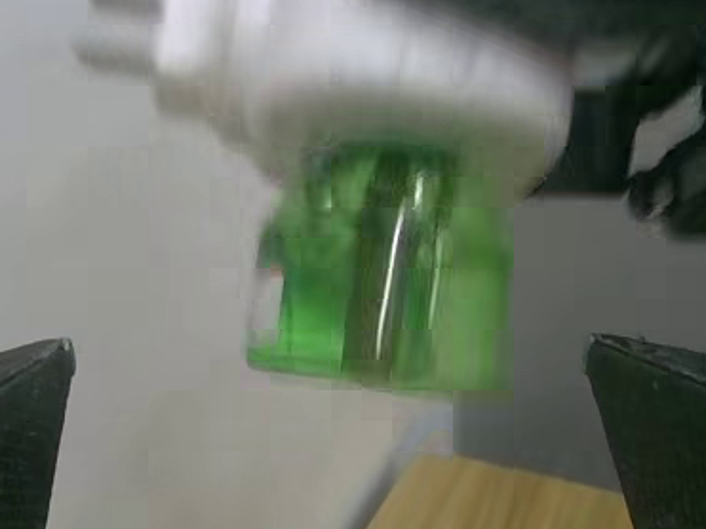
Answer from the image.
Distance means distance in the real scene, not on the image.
the point at (467,267) to the point at (274,244) dist - 1 inch.
camera range to the point at (322,4) - 4 inches.
sensor-to-point at (274,244) distance - 5 inches.
the point at (274,99) distance from viewpoint - 4 inches.
distance camera to the point at (411,67) - 4 inches.
the point at (467,267) distance from viewpoint - 4 inches.
the point at (379,248) to the point at (274,99) dist - 1 inch.
